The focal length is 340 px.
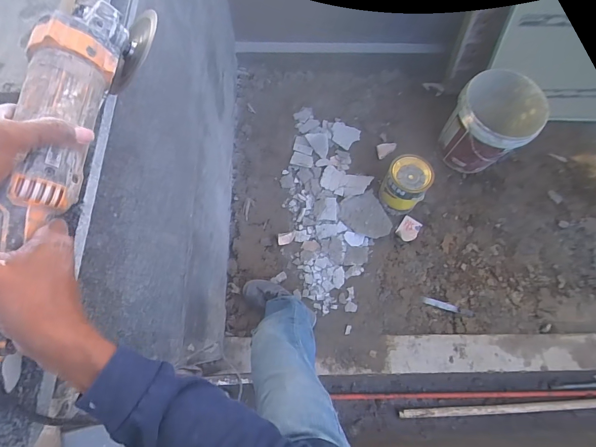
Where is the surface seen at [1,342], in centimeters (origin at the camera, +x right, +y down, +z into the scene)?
(-23.8, 9.5, 27.7)

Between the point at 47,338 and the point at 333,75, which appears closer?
the point at 47,338

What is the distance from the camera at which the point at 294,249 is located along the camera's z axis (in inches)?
52.21

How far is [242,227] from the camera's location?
1.35 meters

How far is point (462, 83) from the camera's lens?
1.35m

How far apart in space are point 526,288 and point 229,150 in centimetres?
120.0

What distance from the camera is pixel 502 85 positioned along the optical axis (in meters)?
1.20

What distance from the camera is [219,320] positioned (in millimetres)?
1176

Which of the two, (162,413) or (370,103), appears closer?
(162,413)

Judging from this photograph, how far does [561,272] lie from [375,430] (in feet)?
2.94

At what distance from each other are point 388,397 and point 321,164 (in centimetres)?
97.5

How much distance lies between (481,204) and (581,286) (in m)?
0.43

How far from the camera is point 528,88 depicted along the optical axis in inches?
45.83

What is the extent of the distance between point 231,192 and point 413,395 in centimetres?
109.2

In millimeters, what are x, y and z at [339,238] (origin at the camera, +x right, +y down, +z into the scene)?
(157, 59, 1311)

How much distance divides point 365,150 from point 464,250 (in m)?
0.55

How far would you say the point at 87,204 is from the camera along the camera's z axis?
1.243ft

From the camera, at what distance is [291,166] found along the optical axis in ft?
4.64

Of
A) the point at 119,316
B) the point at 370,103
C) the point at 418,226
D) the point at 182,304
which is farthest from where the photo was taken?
the point at 370,103

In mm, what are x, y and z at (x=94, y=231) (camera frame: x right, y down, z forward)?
(-247, 10, 419)

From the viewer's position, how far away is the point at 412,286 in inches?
50.49

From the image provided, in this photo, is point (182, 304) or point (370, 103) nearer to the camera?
point (182, 304)

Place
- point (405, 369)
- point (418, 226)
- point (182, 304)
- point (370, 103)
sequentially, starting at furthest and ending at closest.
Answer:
point (370, 103) → point (418, 226) → point (405, 369) → point (182, 304)
